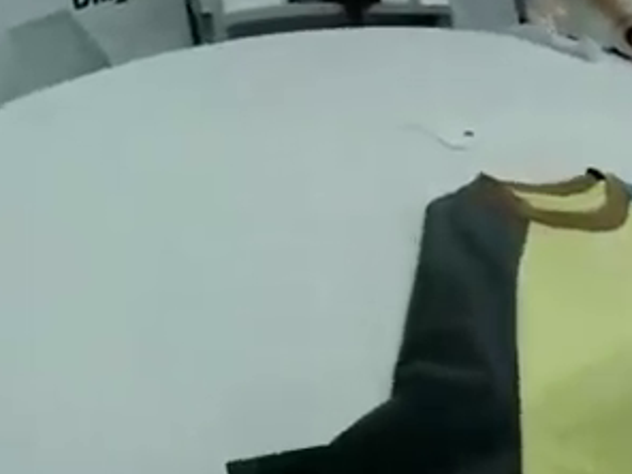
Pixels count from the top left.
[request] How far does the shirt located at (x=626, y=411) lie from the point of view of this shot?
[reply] 13.9 centimetres
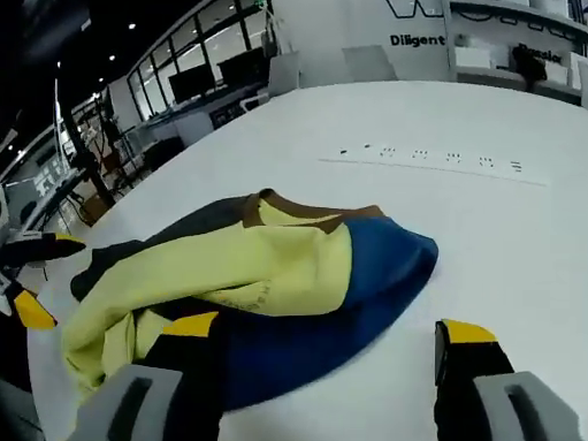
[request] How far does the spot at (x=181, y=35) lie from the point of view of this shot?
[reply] 320.3 centimetres
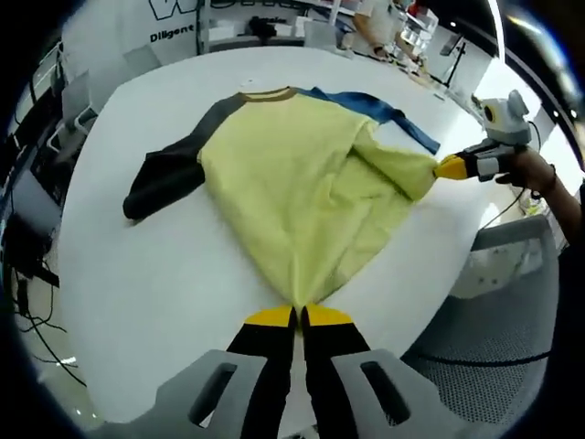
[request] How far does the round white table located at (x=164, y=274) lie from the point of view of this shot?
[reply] 15.3 centimetres
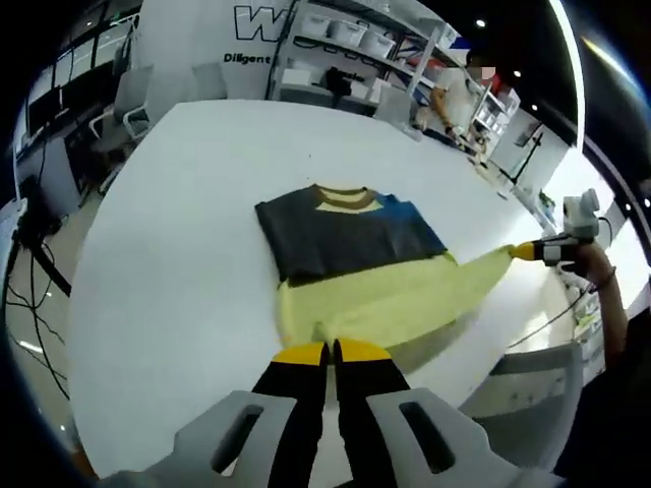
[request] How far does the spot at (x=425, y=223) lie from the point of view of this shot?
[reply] 43.0 centimetres
